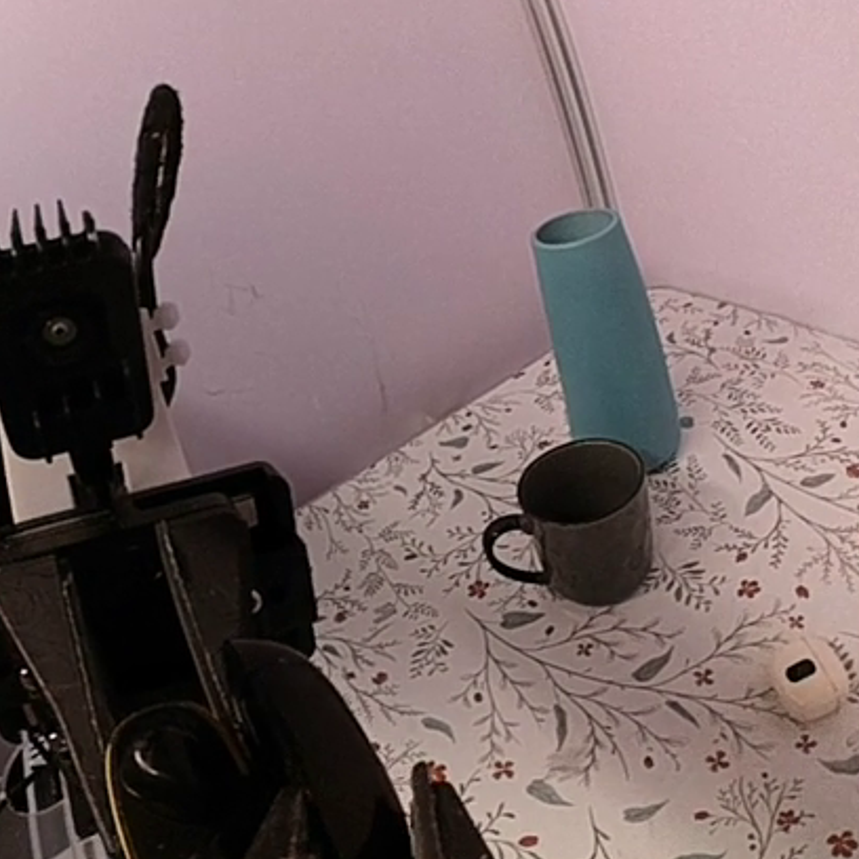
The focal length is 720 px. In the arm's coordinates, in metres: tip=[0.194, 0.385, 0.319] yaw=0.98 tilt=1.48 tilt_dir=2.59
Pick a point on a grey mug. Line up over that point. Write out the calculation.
Grey mug: pixel (584, 491)
Going straight down, the gripper lands at: (363, 811)
Gap right in the image ≈ 0.079 m
Gap up in the image ≈ 0.361 m
Image right, in the arm's axes = (cos(yaw), sin(yaw)) = (cos(0.98), sin(0.98)) = (0.557, 0.830)
Image up, in the arm's axes = (-sin(yaw), cos(yaw)) = (-0.830, 0.557)
Move = gap right * image right + gap up * image up = 0.079 * (0.557, 0.830) + 0.361 * (-0.830, 0.557) = (-0.256, 0.267) m
New position = tip + move = (0.194, 0.385) + (-0.256, 0.267) = (-0.062, 0.652) m
Length of the move = sqrt((-0.256)^2 + 0.267^2) = 0.370 m
Lined up to begin with (within 0.02 m)? 0.370 >= 0.02, so no
